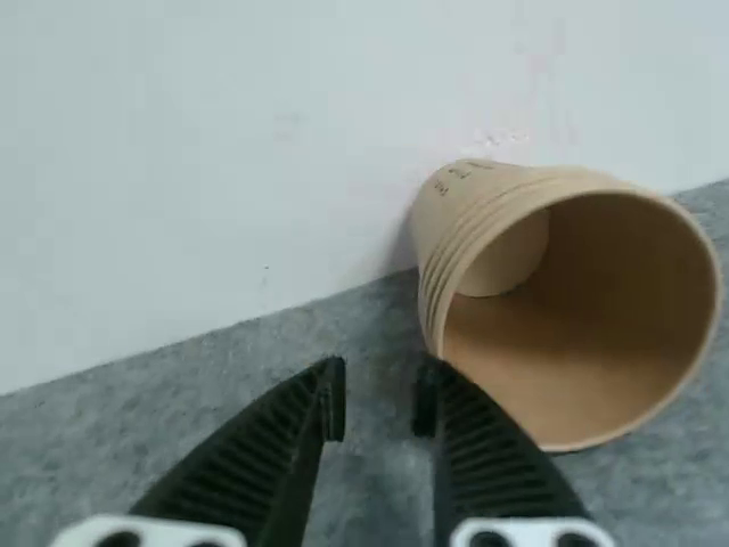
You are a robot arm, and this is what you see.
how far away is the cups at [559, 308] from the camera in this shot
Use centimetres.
19.3

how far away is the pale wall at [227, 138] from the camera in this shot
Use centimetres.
20.5

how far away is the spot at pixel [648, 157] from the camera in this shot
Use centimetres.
25.9

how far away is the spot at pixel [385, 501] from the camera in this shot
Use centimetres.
14.7

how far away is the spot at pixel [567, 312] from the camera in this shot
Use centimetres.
18.9

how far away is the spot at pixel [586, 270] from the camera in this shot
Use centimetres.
18.7

